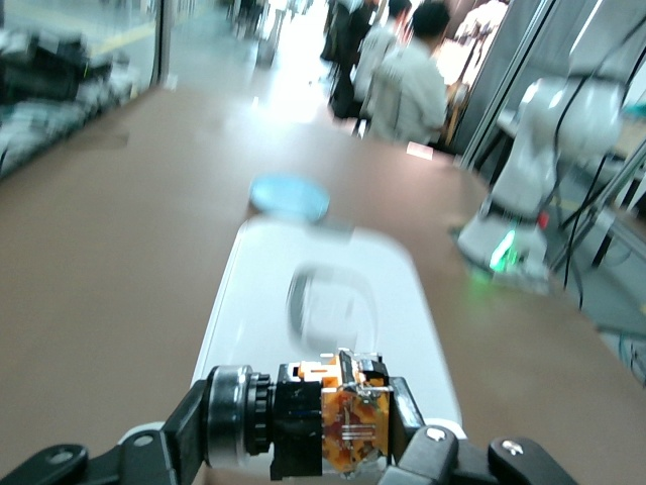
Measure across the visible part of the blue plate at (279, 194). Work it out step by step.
Physical size: about 18.3 cm
Edges: (250, 188), (328, 204)
Apparent size = sqrt((328 - 250)^2 + (204 - 188)^2) = 80 px
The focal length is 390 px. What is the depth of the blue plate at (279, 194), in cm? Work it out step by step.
Depth = focal length * physical size / apparent size = 390 * 18.3 / 80 = 89.2 cm
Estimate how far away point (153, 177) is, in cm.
84.1
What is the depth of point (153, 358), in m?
0.493
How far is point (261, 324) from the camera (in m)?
0.397
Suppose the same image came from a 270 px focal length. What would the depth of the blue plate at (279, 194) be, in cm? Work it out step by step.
Depth = focal length * physical size / apparent size = 270 * 18.3 / 80 = 61.8 cm
